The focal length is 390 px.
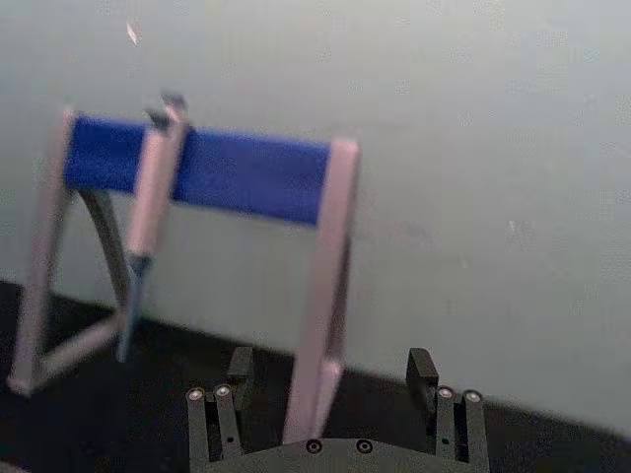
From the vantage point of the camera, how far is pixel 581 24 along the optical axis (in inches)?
13.39

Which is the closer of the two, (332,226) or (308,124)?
(332,226)

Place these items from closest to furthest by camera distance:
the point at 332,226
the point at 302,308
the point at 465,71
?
the point at 332,226 → the point at 465,71 → the point at 302,308

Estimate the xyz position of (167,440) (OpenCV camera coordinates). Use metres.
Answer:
(-0.130, 0.182, 0.343)

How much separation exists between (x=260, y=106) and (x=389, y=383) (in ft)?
1.151

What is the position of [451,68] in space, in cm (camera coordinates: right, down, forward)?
(13.4, -16.3, 37.4)

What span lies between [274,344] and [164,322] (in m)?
0.160

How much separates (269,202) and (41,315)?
10.17 inches

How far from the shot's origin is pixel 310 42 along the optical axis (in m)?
0.400

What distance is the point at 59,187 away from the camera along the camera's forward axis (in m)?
0.368

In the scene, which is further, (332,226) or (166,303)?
(166,303)

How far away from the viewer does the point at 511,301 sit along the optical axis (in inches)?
16.26

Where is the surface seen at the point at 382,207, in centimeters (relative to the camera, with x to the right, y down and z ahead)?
(7.5, -3.2, 42.4)

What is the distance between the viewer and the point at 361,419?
394 millimetres

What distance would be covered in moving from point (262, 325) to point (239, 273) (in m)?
0.075

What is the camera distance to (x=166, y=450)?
33.3 centimetres

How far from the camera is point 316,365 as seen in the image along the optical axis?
311 mm

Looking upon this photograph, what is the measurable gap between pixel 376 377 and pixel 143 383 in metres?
0.262

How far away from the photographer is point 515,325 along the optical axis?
1.373ft

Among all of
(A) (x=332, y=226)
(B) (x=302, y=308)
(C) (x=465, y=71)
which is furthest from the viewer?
(B) (x=302, y=308)

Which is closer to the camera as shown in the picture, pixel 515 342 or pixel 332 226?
pixel 332 226

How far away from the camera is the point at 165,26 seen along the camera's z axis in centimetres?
43.4

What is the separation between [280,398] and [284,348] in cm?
9.4
